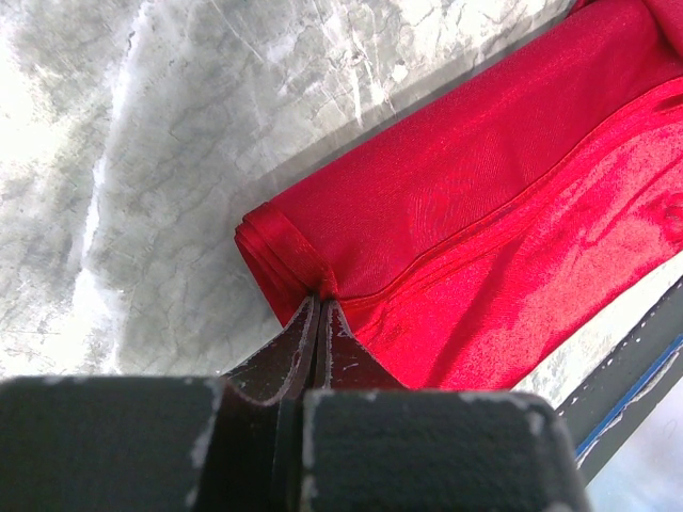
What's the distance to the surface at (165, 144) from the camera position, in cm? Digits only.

11.7

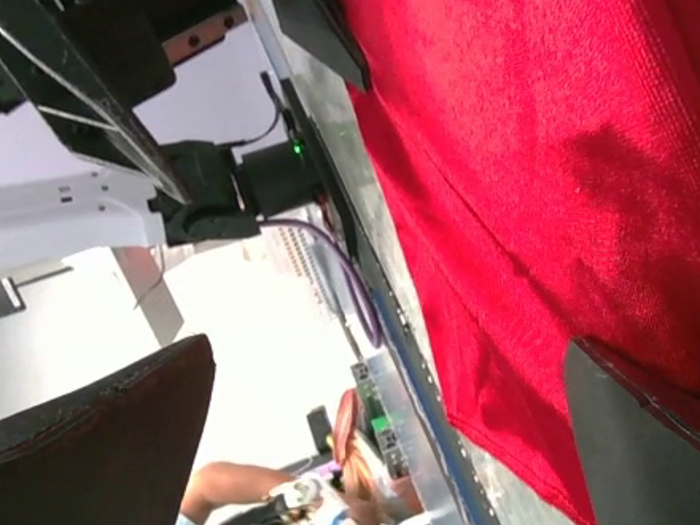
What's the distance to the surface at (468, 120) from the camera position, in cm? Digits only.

16.2

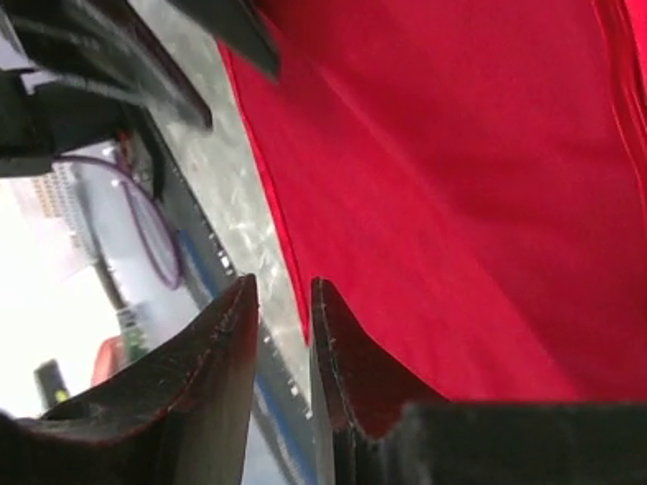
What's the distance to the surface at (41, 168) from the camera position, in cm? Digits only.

52.5

